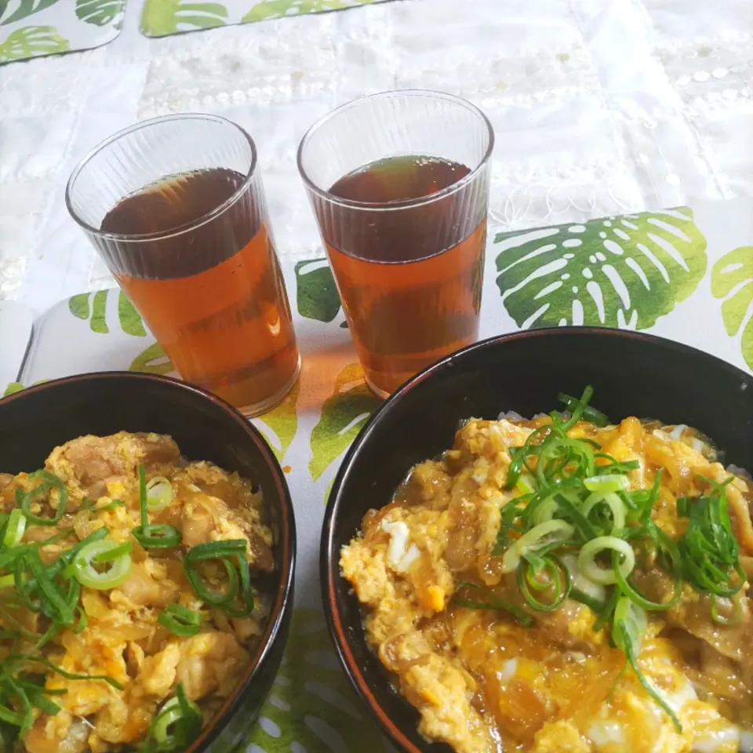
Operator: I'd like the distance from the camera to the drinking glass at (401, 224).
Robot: approx. 35.9 cm
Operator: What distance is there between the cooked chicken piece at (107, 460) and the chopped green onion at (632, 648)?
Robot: approx. 17.8 cm
